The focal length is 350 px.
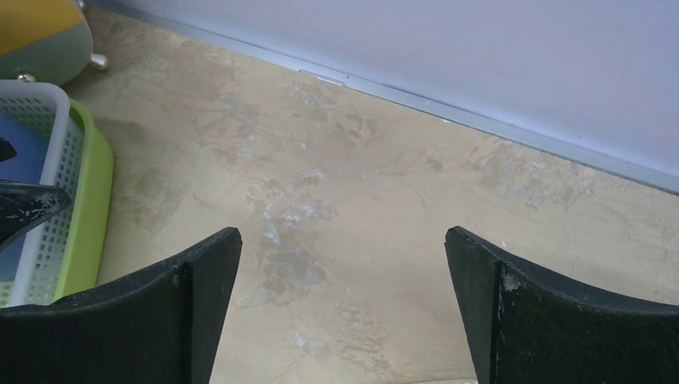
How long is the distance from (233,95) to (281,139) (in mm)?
105

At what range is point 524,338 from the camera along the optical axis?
86 mm

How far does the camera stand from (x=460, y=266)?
0.433 ft

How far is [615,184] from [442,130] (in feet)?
0.787

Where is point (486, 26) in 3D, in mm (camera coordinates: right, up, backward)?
(145, 176, -354)

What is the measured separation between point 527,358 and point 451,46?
1.279ft

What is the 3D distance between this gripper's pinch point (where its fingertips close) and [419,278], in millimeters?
310

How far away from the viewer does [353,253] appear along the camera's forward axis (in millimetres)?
443

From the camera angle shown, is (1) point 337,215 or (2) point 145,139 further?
(2) point 145,139

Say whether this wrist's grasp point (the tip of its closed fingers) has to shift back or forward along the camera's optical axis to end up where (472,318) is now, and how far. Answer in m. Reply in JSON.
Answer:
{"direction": "back", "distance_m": 0.029}

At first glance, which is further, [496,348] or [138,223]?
[138,223]

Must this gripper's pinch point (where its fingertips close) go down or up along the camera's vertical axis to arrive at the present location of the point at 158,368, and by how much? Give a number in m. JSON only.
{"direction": "down", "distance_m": 0.027}

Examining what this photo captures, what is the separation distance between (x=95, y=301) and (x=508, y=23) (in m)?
0.397

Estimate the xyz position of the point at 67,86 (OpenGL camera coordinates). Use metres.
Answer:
(-0.427, 0.170, -0.523)

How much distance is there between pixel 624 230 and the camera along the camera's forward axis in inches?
17.34

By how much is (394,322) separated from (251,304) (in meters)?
0.177

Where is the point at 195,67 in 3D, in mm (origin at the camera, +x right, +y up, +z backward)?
(-231, 198, -527)

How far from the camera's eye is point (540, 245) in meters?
0.439

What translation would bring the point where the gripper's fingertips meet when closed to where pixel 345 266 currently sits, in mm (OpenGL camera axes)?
(1, -73, -290)

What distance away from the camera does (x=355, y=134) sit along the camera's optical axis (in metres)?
0.489

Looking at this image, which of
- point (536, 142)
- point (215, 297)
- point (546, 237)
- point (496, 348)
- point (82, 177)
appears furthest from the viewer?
point (536, 142)

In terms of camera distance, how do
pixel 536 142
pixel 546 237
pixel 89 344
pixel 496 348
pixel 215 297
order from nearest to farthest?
1. pixel 89 344
2. pixel 496 348
3. pixel 215 297
4. pixel 546 237
5. pixel 536 142

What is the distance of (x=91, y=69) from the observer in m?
0.531

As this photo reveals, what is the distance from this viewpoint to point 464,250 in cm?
12.6

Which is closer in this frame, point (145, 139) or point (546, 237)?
point (546, 237)

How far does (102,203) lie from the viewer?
1.428ft
